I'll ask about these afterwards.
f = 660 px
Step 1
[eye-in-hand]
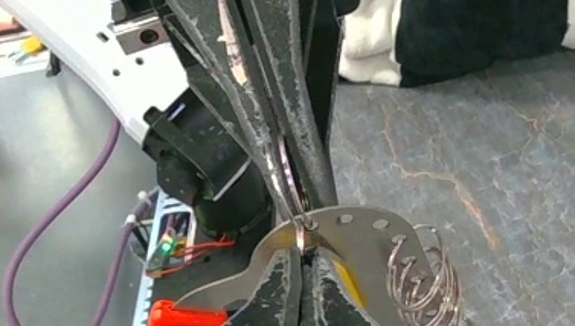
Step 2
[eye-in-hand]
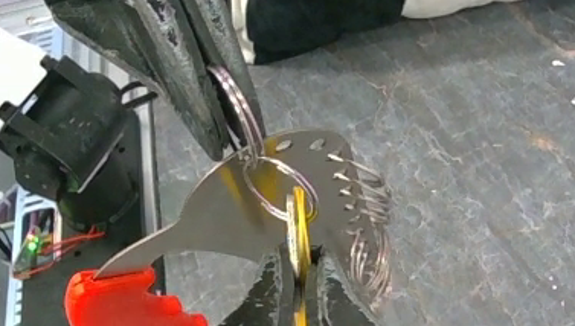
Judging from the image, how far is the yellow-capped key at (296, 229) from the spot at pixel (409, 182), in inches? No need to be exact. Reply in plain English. That's roughly 17 in.
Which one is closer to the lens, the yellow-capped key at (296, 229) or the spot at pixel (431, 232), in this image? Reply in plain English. the yellow-capped key at (296, 229)
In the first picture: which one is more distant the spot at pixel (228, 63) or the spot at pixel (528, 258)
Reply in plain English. The spot at pixel (528, 258), by depth.
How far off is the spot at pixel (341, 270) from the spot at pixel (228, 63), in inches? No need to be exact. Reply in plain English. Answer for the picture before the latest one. I get 2 in.
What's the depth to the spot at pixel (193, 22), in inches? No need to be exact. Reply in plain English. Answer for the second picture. Approximately 5 in.
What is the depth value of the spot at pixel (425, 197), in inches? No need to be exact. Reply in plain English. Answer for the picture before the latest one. 22 in or so.
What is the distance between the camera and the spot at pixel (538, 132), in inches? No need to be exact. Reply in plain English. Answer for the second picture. It's about 22 in away.
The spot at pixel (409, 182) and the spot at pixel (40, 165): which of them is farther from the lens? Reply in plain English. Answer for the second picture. The spot at pixel (409, 182), it's more distant.
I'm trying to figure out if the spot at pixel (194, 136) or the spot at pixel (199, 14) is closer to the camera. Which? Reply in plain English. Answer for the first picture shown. It looks like the spot at pixel (199, 14) is nearer.
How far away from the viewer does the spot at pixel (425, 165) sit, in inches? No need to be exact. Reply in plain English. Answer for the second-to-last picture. The spot at pixel (425, 165) sits about 22 in away.
